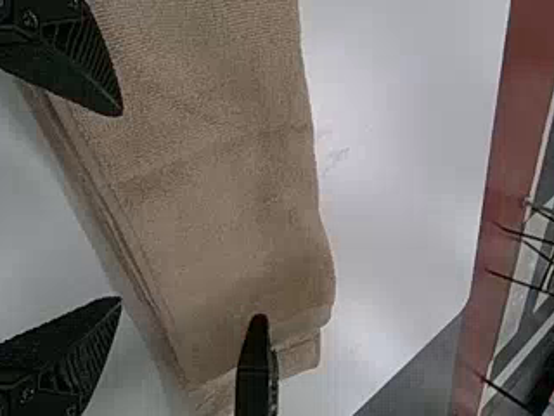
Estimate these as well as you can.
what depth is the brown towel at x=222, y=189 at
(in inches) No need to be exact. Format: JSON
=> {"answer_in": 11}
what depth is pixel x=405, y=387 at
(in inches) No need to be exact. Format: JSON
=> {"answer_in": 126}
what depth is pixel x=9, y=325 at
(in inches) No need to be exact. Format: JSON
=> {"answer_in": 9}
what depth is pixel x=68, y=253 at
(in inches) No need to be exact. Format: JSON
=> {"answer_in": 10}
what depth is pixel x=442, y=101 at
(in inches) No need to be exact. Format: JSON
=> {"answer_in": 17}
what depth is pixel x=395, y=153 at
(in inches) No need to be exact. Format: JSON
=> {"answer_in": 17}
